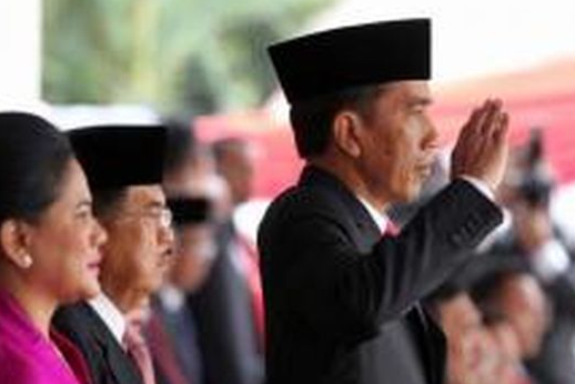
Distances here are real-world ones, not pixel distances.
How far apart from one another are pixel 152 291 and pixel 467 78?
10552mm

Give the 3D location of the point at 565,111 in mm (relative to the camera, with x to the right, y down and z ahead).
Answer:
(925, -268, 17249)

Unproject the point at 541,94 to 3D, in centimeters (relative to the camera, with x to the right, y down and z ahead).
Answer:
(85, -33, 1744)

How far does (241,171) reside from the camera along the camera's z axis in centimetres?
1638

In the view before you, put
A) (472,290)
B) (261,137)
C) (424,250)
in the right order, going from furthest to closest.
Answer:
(261,137), (472,290), (424,250)

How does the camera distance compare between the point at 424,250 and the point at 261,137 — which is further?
the point at 261,137

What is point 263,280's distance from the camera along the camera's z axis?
24.3ft

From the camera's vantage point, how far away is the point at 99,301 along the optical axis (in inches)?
301

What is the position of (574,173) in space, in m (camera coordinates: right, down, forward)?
(0.93, -0.06, 16.83)

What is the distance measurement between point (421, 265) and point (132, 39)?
42892 mm

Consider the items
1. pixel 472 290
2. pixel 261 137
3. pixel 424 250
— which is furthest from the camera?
pixel 261 137

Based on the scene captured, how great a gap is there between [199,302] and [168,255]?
24.0 ft

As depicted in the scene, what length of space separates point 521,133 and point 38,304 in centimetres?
1054

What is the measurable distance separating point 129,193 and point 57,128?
0.97 m

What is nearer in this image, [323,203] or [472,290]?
[323,203]

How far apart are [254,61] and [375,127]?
4610 centimetres

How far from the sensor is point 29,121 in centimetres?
675

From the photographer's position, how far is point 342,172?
738 cm

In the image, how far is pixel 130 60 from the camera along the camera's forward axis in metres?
49.6

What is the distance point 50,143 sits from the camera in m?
6.73

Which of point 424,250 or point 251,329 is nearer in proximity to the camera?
point 424,250

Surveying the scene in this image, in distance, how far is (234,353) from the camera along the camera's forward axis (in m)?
15.3

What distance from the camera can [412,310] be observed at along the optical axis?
7.35 m
